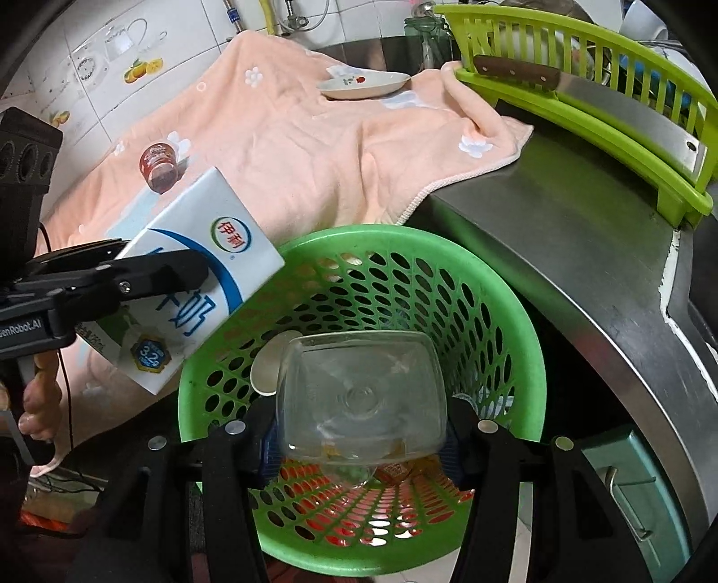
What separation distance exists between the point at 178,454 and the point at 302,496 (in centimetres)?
17.8

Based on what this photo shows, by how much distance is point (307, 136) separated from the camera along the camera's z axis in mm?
298

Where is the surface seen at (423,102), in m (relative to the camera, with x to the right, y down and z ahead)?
(0.106, -0.324, 0.345)

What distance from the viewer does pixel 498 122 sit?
0.217 meters

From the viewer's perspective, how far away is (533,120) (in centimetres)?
27.0

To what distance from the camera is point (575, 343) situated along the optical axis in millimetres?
140

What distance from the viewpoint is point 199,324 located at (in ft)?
0.392

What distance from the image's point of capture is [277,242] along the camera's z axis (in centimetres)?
23.9

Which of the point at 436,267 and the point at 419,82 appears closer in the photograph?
the point at 436,267

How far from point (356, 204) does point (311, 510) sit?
0.890 feet

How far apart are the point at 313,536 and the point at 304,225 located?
24.9cm

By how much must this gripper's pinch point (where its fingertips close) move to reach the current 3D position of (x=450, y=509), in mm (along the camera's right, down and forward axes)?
(60, 99, 9)

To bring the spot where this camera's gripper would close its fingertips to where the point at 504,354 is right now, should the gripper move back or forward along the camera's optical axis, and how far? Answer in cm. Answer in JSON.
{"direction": "forward", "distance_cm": 4.9}

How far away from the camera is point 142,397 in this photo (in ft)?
0.789

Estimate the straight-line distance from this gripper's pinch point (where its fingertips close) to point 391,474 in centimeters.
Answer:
15.6

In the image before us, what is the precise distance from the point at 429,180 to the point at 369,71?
19.13 inches

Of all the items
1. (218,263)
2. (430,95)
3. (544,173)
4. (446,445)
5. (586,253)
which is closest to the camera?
(446,445)

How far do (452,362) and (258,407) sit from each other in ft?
0.793

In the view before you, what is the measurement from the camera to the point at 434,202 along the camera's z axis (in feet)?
0.683

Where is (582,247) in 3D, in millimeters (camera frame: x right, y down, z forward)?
(167, -43, 152)

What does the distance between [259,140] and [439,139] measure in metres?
0.270

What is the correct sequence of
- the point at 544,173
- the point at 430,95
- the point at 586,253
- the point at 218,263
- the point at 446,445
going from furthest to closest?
the point at 430,95 → the point at 544,173 → the point at 586,253 → the point at 218,263 → the point at 446,445

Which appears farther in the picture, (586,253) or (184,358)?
(586,253)

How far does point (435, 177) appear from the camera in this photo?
0.207 m

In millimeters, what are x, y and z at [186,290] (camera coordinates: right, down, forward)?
(-75, -6, 105)

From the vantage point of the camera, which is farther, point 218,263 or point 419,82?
point 419,82

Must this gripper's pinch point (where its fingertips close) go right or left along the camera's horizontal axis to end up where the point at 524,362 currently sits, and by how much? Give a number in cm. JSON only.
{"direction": "right", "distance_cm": 10.5}
